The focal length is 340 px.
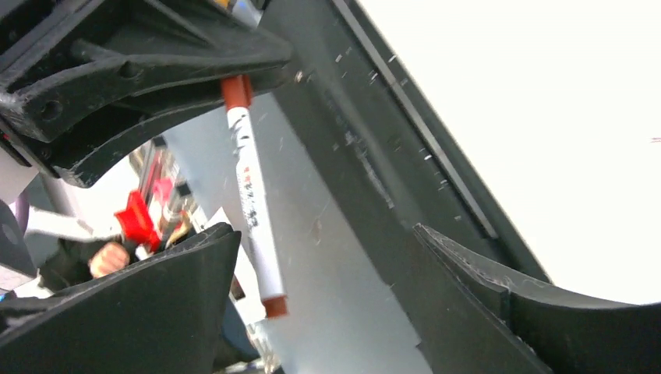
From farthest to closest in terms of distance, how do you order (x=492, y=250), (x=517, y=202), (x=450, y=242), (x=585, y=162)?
(x=492, y=250), (x=517, y=202), (x=585, y=162), (x=450, y=242)

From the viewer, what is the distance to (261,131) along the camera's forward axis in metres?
0.455

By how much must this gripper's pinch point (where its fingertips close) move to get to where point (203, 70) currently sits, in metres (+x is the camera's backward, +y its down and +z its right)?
(-0.009, -0.073, -0.056)

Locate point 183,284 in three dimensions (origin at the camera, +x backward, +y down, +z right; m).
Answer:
(-0.096, 0.028, -0.041)

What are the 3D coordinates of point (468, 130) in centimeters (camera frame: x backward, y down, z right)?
(-25.9, -4.3, 10.8)

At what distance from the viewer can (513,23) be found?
0.713ft

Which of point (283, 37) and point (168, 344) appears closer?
point (168, 344)

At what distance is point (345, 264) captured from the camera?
41.3 cm

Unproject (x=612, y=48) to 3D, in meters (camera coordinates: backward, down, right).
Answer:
(-0.188, -0.077, 0.160)

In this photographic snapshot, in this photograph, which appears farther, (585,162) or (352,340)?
(352,340)

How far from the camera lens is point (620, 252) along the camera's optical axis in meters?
0.214

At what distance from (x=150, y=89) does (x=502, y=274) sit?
0.509 feet

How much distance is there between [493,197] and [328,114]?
18.0cm

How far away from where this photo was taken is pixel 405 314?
1.201 feet

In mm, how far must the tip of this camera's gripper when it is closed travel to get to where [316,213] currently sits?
276

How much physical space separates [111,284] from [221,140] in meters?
0.491

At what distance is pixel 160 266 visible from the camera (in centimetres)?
8.8

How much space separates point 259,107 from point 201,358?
37.1cm

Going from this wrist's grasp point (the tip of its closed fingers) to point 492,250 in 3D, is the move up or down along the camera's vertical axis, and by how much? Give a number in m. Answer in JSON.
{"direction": "down", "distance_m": 0.034}

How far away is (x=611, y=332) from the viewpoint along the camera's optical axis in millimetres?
47

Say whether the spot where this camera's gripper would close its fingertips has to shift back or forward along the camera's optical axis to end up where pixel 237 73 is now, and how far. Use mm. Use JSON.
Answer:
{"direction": "forward", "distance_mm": 19}

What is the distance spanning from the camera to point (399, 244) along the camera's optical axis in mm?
342

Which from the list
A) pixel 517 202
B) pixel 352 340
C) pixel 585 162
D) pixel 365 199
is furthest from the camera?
pixel 352 340

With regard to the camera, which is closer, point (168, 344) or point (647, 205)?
point (168, 344)

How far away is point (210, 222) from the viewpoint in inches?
26.81

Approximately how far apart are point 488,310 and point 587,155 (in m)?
0.189

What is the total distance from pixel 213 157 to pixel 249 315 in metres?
0.323
